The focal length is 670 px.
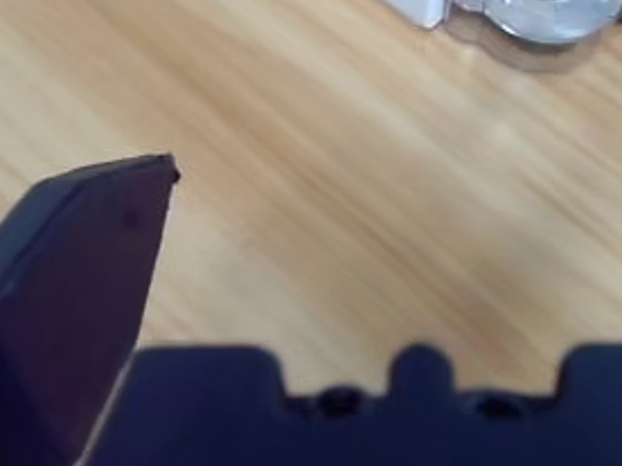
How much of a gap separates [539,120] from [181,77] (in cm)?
16.6

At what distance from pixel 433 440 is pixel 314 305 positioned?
0.226m

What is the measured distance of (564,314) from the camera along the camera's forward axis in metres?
0.263

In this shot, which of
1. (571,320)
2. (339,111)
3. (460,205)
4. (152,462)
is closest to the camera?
(152,462)

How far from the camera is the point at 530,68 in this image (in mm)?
299

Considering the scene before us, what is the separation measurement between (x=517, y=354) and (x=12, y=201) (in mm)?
220

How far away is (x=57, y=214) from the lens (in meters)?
0.091

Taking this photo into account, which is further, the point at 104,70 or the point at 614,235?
the point at 104,70

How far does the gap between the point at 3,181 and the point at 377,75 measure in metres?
0.168

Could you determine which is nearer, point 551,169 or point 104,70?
point 551,169

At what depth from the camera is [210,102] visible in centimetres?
31.3

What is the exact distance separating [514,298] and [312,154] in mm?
108

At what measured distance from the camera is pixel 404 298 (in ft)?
0.899

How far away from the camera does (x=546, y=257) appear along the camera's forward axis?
10.70 inches

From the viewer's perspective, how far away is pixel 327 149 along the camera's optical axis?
0.981 feet

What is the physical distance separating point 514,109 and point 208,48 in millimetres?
146

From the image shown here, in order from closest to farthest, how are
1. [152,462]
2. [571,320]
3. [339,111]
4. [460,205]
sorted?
[152,462]
[571,320]
[460,205]
[339,111]

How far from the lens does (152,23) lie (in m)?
0.330

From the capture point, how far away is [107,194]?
0.102 metres

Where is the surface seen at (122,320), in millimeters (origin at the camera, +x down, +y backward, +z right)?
(13, -107, -28)

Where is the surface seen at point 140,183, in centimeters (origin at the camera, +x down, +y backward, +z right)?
(-0.8, -11.1, -2.6)

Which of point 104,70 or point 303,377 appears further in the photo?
point 104,70

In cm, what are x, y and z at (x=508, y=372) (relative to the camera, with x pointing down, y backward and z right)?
(5.6, -26.0, 7.8)
